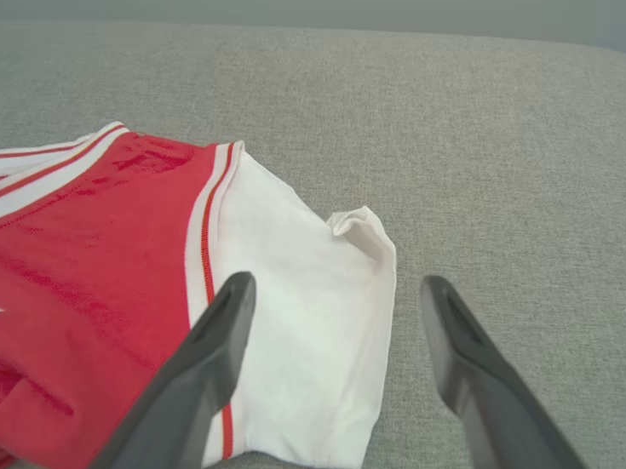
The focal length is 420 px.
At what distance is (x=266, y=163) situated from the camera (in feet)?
0.812

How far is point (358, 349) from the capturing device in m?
0.180

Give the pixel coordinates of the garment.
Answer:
(76, 223)

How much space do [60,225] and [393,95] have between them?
8.71 inches

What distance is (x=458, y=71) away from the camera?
32.1 cm

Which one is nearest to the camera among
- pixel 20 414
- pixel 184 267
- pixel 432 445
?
pixel 20 414

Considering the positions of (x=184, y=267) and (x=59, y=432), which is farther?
(x=184, y=267)

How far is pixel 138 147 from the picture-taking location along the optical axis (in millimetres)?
240

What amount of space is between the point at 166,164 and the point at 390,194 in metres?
0.127

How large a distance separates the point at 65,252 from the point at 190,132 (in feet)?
0.345

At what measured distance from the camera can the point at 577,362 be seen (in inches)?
7.21

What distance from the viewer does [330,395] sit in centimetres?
17.0

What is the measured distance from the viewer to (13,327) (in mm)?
147

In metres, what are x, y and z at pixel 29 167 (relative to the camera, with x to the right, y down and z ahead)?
(-0.157, -0.037, 0.232)

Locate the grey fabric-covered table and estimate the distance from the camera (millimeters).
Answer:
[544,155], 261 millimeters

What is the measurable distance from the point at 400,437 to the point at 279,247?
0.097 metres

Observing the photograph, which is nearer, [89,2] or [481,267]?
[481,267]

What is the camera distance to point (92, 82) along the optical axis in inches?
11.70

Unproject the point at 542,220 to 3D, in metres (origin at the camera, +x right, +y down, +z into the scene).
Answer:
(0.128, -0.007, 0.229)
